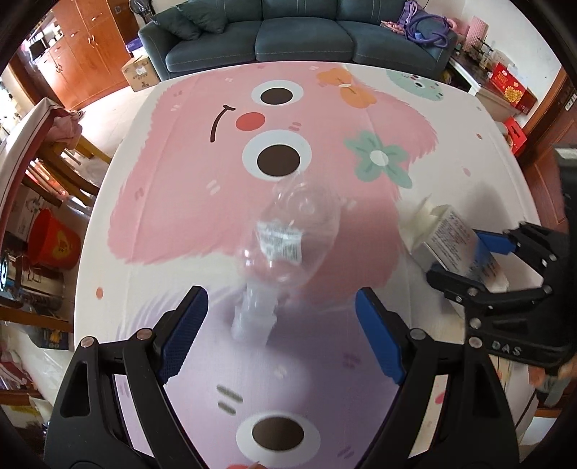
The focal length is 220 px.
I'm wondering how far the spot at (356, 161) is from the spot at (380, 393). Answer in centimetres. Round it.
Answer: Around 23cm, point to point.
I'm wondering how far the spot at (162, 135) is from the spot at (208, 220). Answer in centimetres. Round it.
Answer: Around 17cm, point to point.
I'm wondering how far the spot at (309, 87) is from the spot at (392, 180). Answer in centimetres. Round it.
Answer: Around 19cm, point to point.
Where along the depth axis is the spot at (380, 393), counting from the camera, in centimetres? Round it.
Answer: Close to 14cm.
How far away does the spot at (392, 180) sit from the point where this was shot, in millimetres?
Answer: It's roughly 214mm from the lens.
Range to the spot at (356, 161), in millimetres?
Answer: Its depth is about 224mm.
